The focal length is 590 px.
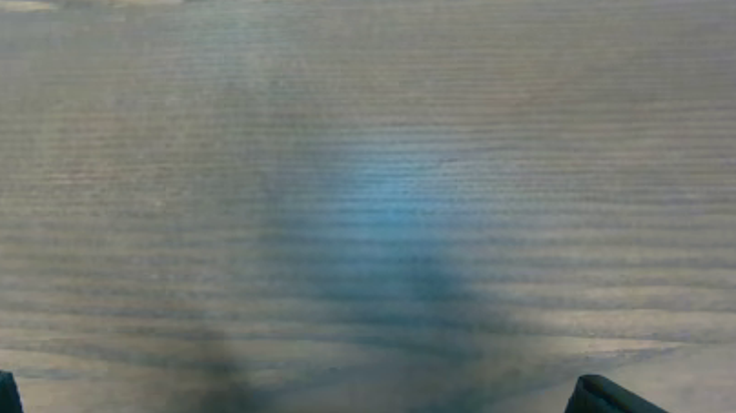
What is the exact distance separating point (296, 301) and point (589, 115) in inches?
5.85

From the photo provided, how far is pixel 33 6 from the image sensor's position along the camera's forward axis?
0.881ft

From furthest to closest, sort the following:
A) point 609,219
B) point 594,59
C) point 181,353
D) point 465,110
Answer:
point 594,59
point 465,110
point 609,219
point 181,353

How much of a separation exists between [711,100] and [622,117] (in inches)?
1.65

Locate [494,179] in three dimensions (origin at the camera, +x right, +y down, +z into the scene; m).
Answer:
(0.048, -0.011, 0.241)

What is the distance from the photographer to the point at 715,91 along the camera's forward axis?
0.276 metres

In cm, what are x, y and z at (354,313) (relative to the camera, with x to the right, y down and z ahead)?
(-0.5, 3.7, 20.6)

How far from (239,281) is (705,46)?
23.8 cm

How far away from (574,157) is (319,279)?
4.58 inches

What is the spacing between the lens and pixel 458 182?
0.239 meters

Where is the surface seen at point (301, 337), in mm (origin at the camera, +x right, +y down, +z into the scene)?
(-23, 44, 199)

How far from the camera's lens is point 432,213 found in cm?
23.0

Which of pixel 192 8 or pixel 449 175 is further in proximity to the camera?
pixel 192 8

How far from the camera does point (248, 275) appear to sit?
20.9cm

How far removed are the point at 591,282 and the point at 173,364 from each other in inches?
5.81

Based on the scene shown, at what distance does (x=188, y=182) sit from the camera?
226mm

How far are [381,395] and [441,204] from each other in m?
0.077

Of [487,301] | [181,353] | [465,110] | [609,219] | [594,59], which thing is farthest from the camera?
[594,59]

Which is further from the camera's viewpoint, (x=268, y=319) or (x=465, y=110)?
(x=465, y=110)

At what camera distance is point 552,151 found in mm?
250

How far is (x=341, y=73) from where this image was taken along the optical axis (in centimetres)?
26.2

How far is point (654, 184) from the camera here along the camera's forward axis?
247mm
